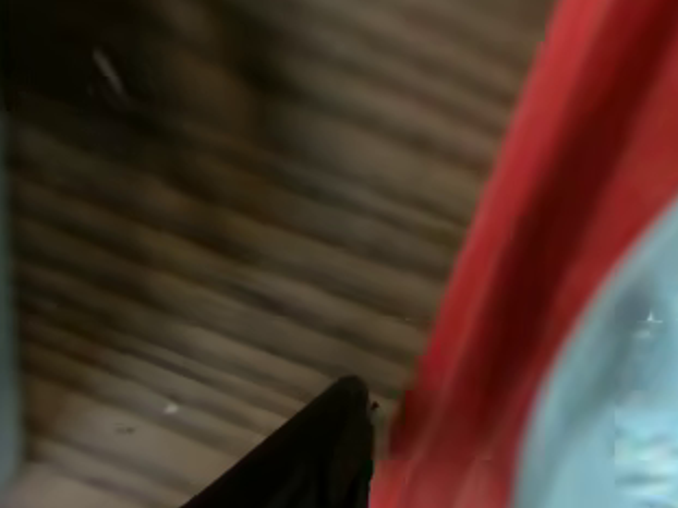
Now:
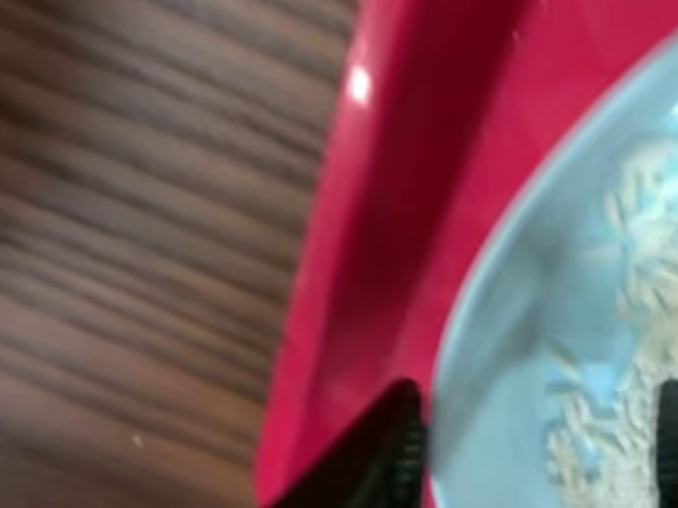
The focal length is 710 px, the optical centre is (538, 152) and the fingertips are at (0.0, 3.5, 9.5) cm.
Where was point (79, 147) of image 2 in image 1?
[284, 275]
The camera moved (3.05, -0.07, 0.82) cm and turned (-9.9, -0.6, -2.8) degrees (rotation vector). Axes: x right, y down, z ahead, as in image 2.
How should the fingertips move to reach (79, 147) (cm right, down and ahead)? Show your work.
Match in image 1: (284, 275)
Lens distortion: small
Corrected for the turn = (284, 275) rotated by (9.9, 0.6, 2.8) degrees = (293, 139)
Parallax in x = 293 - 79 = 214 px
Pixels from centre = 293 - 538 = -245 px
Depth = (focal length × move right - pixels from centre × move ahead) / parallax = (710 × 3.05 - (-245) × 0.82) / 214 = (2165.5 - (-200.9)) / 214 = 2366.4 / 214 = 11.1 cm
Right of the camera = (x - centre x) × depth / focal length = (79 - 538) × 11.1 / 710 = -7.2 cm
Down from the camera = (y - centre y) × depth / focal length = (147 - 152) × 11.1 / 710 = -0.1 cm
Offset = (right, down, depth) - fingertips = (-7.2, -0.1, 11.1) - (0.0, 3.5, 9.5) = (-7.2, -3.6, 1.6) cm
Between the fingers? no
